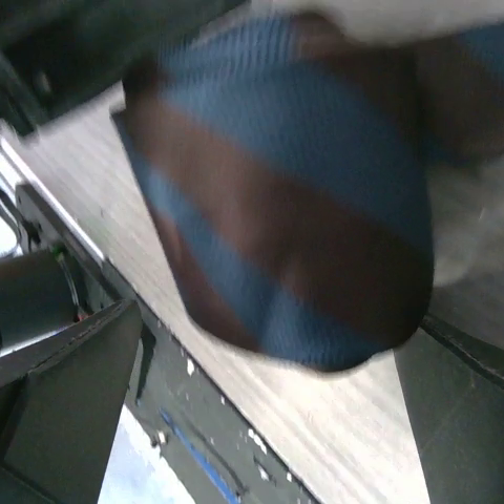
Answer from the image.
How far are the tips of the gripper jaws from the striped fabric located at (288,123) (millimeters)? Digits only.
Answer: 77
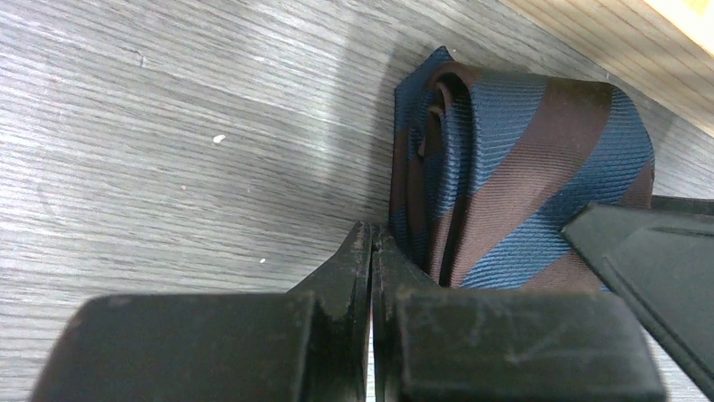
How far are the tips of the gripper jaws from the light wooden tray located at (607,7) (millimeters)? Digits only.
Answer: 109
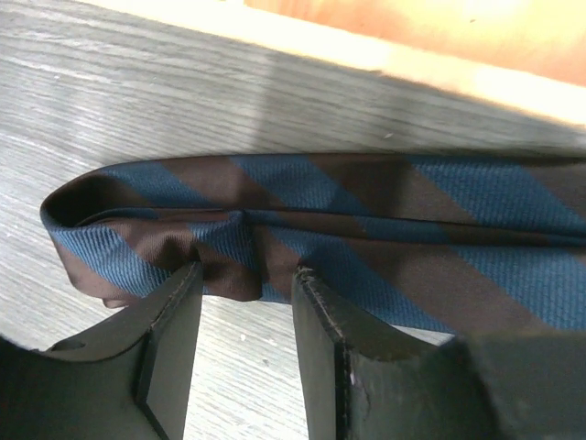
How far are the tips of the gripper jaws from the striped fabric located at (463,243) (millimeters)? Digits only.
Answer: 75
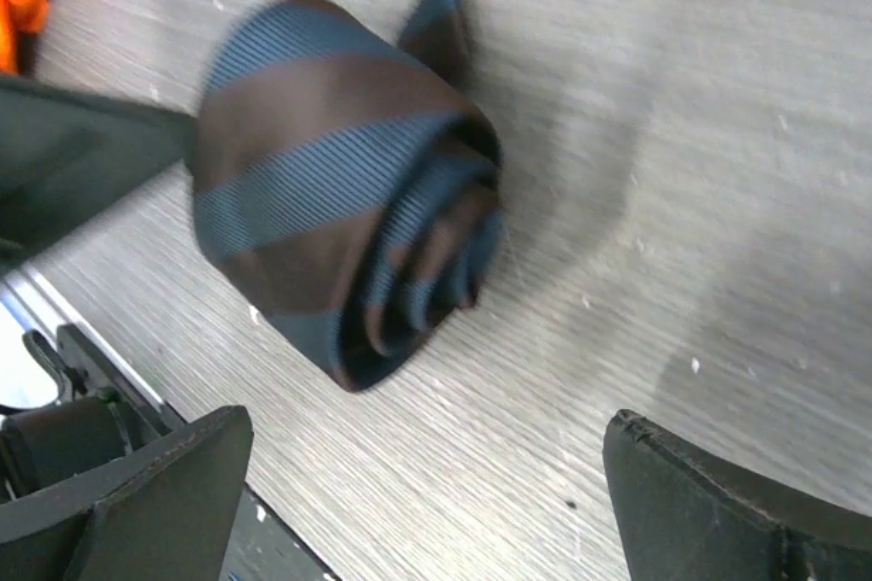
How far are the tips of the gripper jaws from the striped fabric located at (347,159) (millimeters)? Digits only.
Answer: 64
